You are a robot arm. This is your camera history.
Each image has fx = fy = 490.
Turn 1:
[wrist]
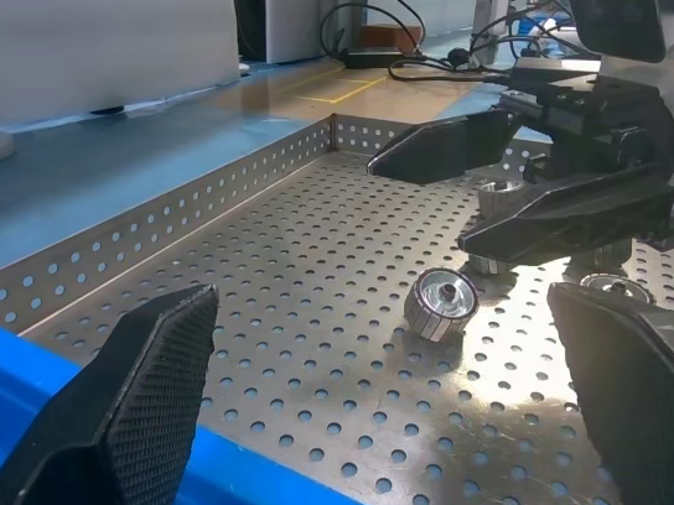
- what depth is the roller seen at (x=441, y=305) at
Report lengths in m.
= 0.256
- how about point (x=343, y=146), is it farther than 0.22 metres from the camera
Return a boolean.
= true
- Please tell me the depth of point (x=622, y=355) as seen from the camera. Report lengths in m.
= 0.080
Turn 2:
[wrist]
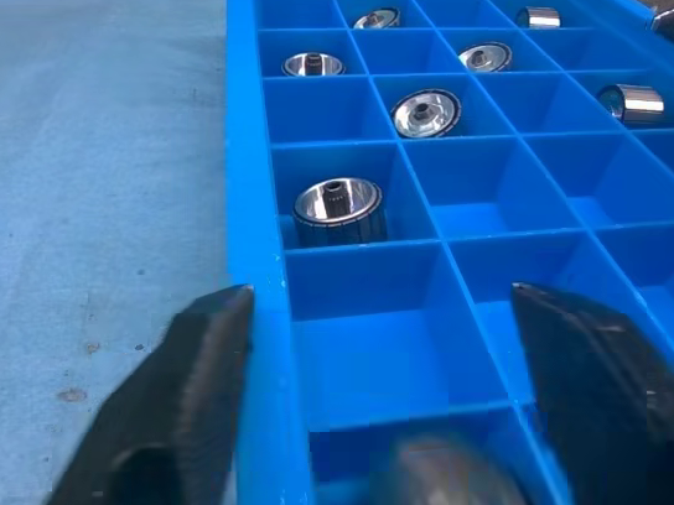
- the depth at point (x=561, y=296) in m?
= 0.084
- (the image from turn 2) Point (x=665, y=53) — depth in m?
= 0.251
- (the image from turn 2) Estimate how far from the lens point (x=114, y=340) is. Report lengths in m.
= 0.171
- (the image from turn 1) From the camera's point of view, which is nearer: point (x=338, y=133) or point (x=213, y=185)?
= point (x=213, y=185)
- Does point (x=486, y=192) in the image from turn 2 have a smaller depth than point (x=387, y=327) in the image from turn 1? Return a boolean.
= true
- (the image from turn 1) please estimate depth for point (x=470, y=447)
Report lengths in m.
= 0.195
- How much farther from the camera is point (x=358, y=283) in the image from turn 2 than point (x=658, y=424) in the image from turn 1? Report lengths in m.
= 0.095
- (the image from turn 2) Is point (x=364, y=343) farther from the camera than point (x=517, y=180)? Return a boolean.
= false
